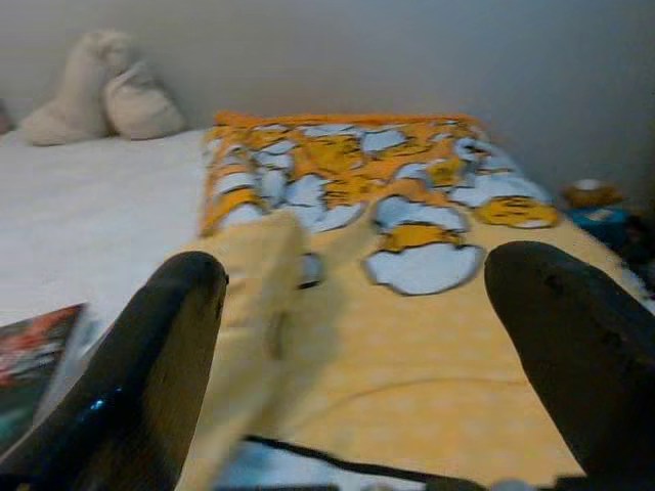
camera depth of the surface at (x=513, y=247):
96 millimeters
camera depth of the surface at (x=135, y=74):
1227 millimeters
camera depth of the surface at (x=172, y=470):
71 millimeters
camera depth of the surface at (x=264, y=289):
291 millimeters
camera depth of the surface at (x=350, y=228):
528 millimeters
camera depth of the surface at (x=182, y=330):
73 millimeters
